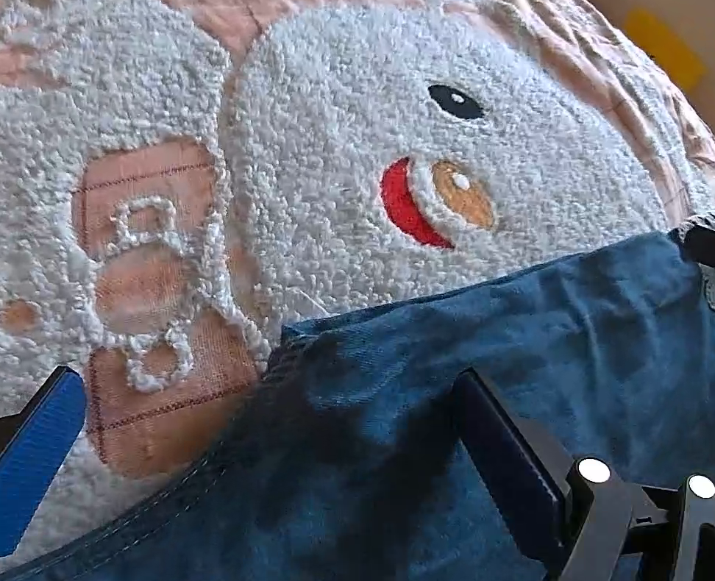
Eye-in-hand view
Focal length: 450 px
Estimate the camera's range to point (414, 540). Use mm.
99 mm

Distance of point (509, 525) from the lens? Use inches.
3.3 in

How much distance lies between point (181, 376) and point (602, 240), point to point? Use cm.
18.6 cm

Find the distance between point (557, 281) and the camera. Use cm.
15.0 cm

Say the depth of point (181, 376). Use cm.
11.2 cm

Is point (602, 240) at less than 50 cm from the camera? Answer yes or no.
yes

